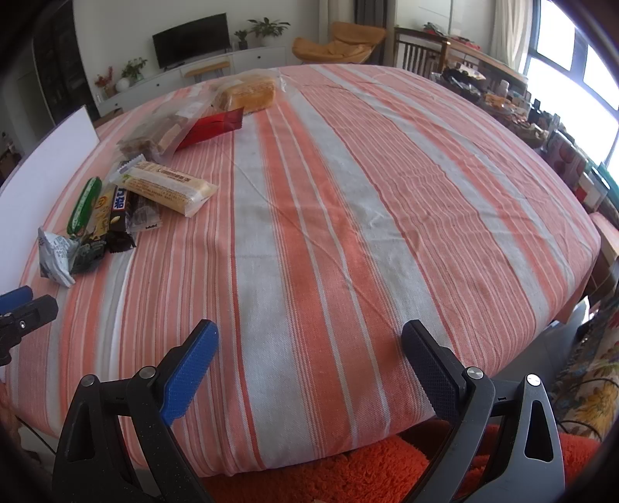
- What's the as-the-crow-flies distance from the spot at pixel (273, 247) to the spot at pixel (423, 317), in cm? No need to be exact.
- 10 centimetres or so.
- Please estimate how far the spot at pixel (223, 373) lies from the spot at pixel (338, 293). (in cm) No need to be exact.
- Around 7 centimetres, point to point.
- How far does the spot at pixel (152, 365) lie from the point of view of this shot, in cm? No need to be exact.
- 10 centimetres.
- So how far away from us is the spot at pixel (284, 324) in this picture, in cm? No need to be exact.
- 12 centimetres from the camera.
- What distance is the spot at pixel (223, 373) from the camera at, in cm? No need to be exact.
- I'd estimate 10 centimetres.
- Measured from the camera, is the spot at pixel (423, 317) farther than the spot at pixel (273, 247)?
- no
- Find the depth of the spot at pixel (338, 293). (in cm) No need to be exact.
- About 13 centimetres from the camera.
